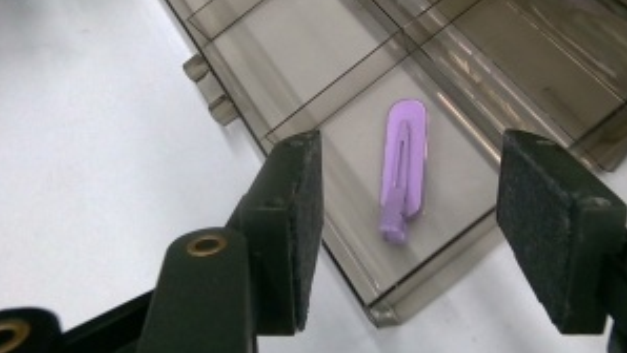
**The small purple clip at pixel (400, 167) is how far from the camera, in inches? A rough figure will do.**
~6 inches

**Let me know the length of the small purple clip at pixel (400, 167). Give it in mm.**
~53 millimeters

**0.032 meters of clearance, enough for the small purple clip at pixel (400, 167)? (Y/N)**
Y

